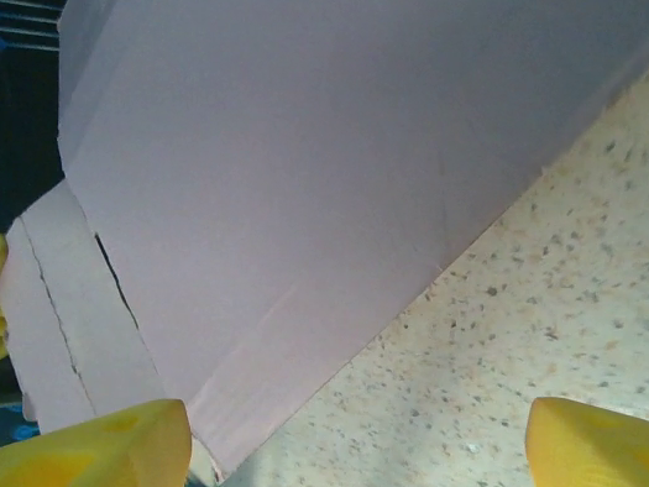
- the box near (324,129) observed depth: 14.0 cm
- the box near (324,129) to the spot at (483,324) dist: 8.7 cm
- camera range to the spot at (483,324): 16.7 cm
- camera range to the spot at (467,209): 11.7 cm
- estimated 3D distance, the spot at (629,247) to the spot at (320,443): 20.0 cm
